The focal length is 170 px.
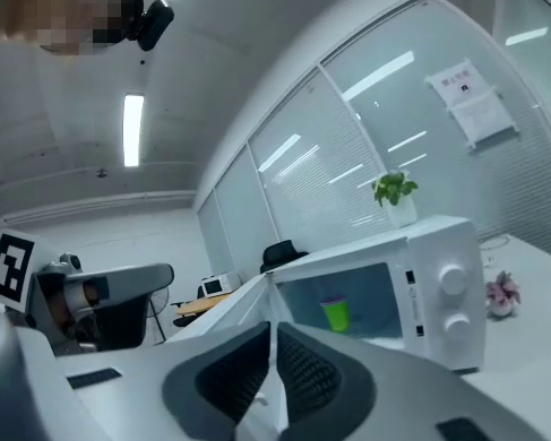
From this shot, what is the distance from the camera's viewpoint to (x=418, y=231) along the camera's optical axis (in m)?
0.227

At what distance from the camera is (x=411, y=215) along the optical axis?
0.332m

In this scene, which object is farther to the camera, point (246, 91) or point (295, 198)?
point (246, 91)

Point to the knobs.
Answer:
[456,327]

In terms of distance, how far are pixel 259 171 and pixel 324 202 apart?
846 millimetres

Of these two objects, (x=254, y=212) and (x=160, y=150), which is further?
(x=160, y=150)

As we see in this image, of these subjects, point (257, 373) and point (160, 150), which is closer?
point (257, 373)

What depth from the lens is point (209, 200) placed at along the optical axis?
2.869 m

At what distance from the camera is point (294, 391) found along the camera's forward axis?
0.068 metres

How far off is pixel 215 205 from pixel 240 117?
1391mm

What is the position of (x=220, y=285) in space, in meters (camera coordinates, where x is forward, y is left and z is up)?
(2.080, 0.735, -0.848)

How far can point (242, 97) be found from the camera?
1.908 metres

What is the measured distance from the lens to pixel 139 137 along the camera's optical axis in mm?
1723

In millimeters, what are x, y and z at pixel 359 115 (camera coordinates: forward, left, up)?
(1010, -561, 723)

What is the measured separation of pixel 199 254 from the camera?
126.52 inches

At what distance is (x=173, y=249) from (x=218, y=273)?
40.31 inches

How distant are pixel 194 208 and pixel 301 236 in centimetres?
288.8

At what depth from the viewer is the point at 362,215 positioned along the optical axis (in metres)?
1.068
